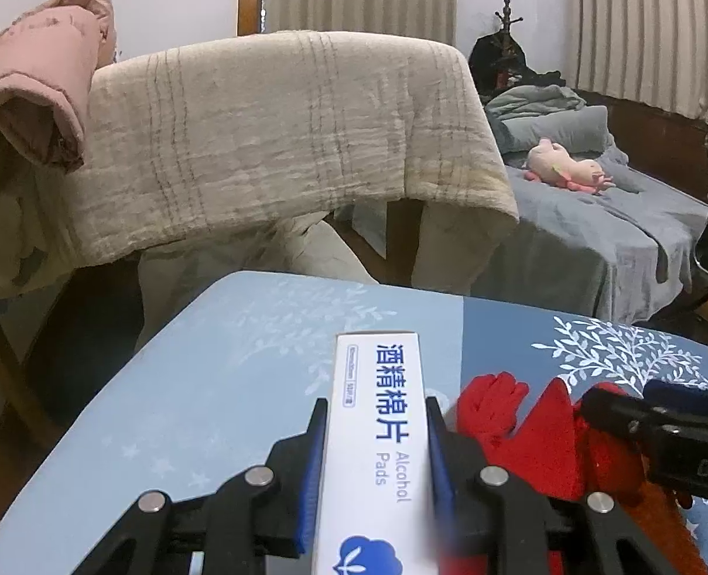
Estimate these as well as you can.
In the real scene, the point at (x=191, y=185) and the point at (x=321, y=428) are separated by 43.8 cm, point to point.
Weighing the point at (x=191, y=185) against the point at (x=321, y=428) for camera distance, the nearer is the point at (x=321, y=428).
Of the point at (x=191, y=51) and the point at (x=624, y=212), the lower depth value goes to the point at (x=191, y=51).
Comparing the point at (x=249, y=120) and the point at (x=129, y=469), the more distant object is the point at (x=249, y=120).
